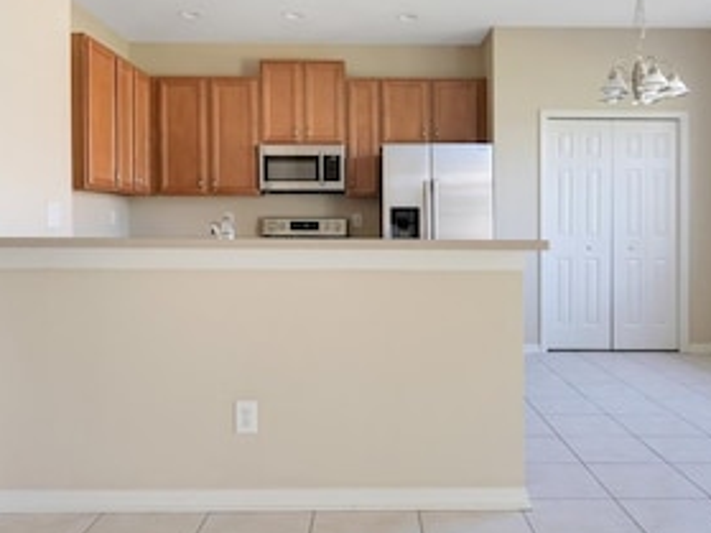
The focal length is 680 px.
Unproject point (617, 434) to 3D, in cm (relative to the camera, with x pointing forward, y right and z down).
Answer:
(346, 136, 85)

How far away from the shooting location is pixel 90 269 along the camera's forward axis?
8.56ft

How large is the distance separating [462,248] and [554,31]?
3.61m

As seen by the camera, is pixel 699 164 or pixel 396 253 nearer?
pixel 396 253

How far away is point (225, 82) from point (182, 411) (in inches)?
148

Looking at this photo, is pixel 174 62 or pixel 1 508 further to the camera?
pixel 174 62

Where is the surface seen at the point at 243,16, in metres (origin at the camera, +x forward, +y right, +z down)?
(5.09, -0.84, -1.93)

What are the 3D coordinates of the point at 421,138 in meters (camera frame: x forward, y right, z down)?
(5.71, 0.59, -1.11)

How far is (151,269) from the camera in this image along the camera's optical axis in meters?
2.60

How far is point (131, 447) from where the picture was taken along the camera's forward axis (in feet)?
8.78

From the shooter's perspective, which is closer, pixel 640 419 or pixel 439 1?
pixel 640 419

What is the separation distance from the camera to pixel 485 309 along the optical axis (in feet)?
8.39

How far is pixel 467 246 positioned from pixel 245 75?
399 cm

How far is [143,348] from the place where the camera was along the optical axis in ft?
8.63

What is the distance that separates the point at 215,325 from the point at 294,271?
1.17 feet

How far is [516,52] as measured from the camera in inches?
211

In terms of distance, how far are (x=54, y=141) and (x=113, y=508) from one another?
66.8 inches

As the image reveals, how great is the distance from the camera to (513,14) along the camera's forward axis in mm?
4997

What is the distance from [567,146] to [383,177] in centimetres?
155

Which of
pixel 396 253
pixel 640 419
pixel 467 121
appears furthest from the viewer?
pixel 467 121

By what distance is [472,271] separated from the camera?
2537mm

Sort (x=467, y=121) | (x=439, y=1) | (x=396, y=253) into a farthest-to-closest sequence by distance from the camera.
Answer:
(x=467, y=121)
(x=439, y=1)
(x=396, y=253)

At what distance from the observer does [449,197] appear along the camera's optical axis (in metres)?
5.36
